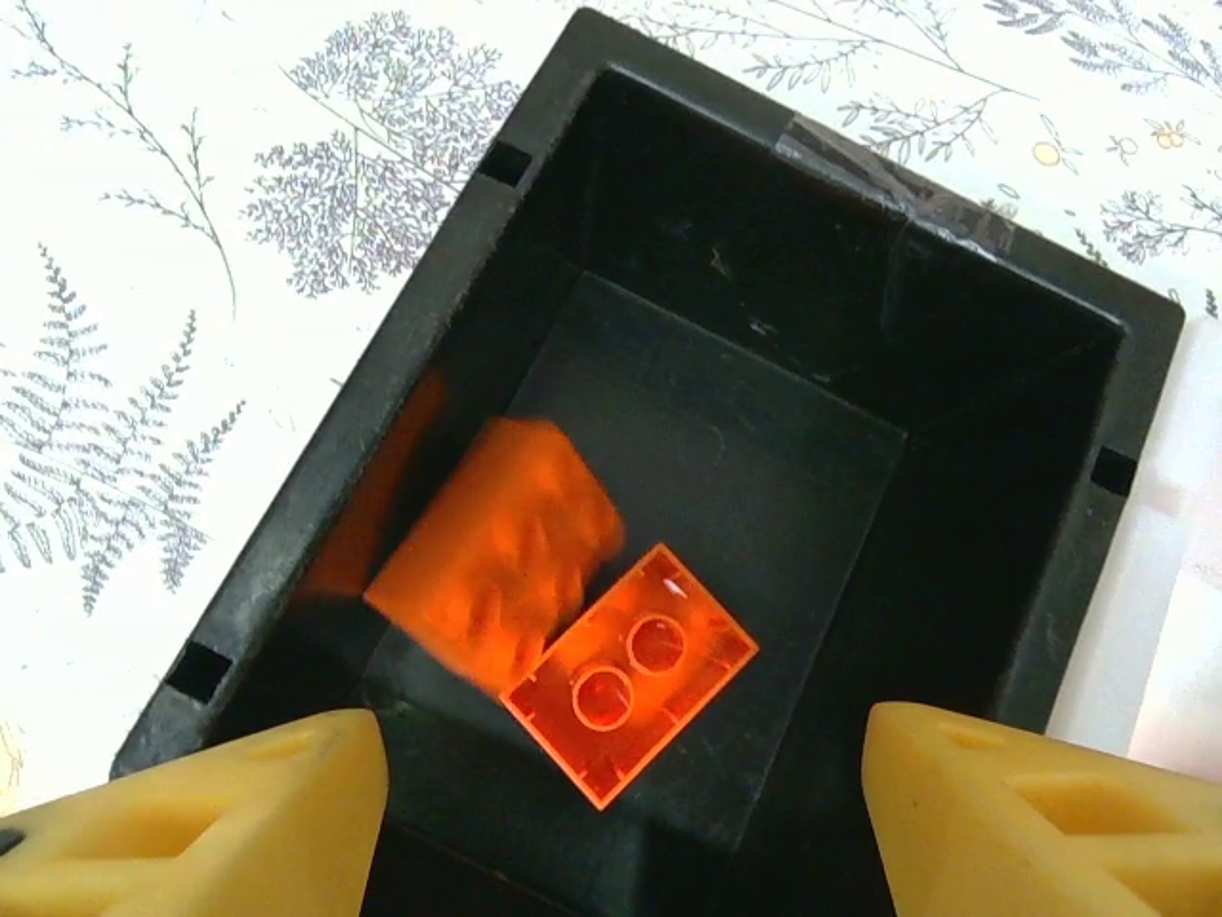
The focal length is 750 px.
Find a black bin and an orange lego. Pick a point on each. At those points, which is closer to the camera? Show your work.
Black bin: at (833, 383), depth: about 19.6 cm
Orange lego: at (655, 648), depth: about 16.1 cm
Compare the depths: 16.1 < 19.6
Closer to the camera: orange lego
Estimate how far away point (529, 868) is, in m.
0.17
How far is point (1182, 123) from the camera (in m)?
0.23
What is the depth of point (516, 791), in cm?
17.4
